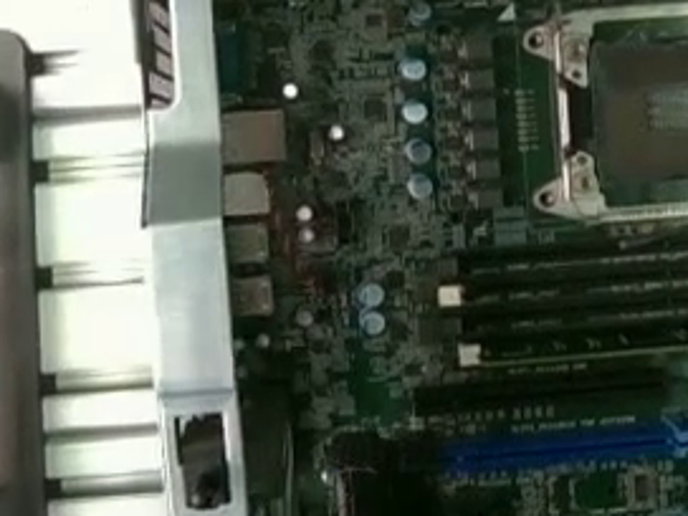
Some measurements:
Is the CPU socket at (656, 117) less than 19 centimetres out from the lens? no
Is point (671, 198) less than 20 centimetres out from the lens? no
Is point (178, 218) less than 8 centimetres out from the lens? no
Is point (679, 34) less than 20 centimetres out from the lens? no
Is point (413, 89) less than 50 centimetres out from the lens? yes
Is point (646, 319) less than 55 centimetres out from the lens? yes
distance camera point (502, 173)
(in centimeters) Relative to the camera, point (502, 173) sits at a depth of 35.2 centimetres.
